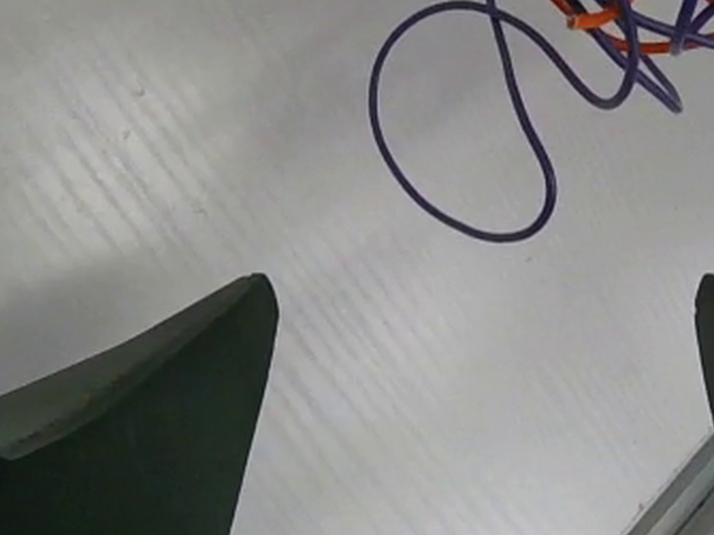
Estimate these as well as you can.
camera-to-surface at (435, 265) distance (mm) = 253
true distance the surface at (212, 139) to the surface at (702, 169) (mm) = 179
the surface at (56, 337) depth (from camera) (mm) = 215
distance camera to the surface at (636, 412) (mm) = 291
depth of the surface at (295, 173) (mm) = 234
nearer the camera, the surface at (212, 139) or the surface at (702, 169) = surface at (212, 139)
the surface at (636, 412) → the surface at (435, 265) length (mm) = 98
